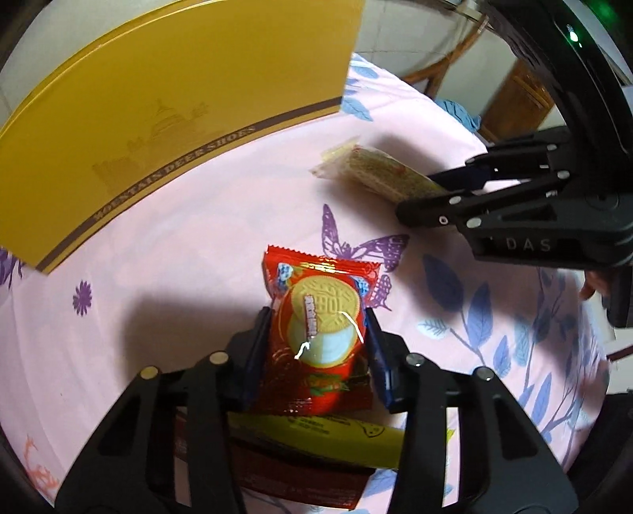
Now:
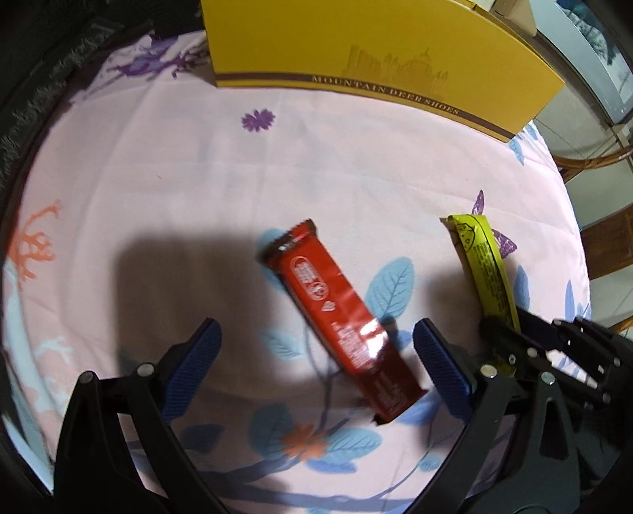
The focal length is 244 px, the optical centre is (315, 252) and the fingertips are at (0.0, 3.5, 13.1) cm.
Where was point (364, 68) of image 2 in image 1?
[122, 174]
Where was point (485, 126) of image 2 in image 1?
[299, 115]
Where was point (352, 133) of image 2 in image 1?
[147, 257]
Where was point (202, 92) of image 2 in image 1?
[41, 287]
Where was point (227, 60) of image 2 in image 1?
[32, 253]
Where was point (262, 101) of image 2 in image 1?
[78, 271]
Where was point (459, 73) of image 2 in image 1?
[217, 90]
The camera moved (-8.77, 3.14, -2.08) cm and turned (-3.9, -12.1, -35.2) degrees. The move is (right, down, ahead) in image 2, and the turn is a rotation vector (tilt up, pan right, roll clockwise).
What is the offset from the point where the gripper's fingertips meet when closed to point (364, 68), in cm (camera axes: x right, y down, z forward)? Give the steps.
In image 1: (122, 174)
Lens distortion: too large to triangulate
Estimated depth: about 15.4 cm
Right of the camera: about 4.0 cm
Down from the camera: about -15.0 cm
From the fingertips = (right, down, depth) - fingertips = (4.0, -15.0, 15.4) - (0.0, 3.5, 13.1) = (4.0, -18.5, 2.3) cm
Between the fingers? no
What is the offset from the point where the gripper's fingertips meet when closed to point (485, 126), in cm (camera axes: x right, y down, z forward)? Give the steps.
In image 1: (299, 115)
Lens distortion: too large to triangulate
Estimated depth: about 18.7 cm
Right of the camera: about 18.2 cm
Down from the camera: about -13.4 cm
From the fingertips = (right, down, depth) - fingertips = (18.2, -13.4, 18.7) - (0.0, 3.5, 13.1) = (18.2, -16.9, 5.6) cm
Between the fingers? no
